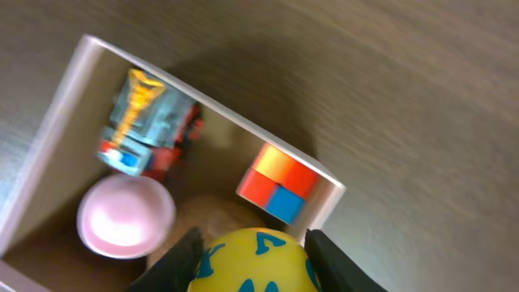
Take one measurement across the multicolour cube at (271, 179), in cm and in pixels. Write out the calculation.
True size ≈ 5.0 cm
Endpoints: (251, 167), (305, 199)
Size in pixels = √((305 - 251)² + (199 - 167)²) = 63 px
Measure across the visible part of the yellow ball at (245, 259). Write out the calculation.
True size ≈ 3.4 cm
Endpoints: (202, 259), (308, 259)
Size in pixels = 308 - 202 = 106 px
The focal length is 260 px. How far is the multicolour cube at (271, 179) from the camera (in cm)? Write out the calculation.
Depth = focal length × true size / size in pixels = 260 × 5.0 / 63 = 20.6 cm
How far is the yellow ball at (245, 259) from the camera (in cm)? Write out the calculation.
Depth = focal length × true size / size in pixels = 260 × 3.4 / 106 = 8.3 cm
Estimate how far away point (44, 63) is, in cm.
27.8
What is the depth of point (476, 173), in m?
0.253
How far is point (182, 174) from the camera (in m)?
0.272
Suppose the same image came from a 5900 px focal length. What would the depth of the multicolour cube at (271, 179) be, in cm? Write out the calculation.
Depth = focal length × true size / size in pixels = 5900 × 5.0 / 63 = 468.3 cm
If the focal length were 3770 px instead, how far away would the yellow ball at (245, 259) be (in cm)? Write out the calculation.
Depth = focal length × true size / size in pixels = 3770 × 3.4 / 106 = 120.9 cm
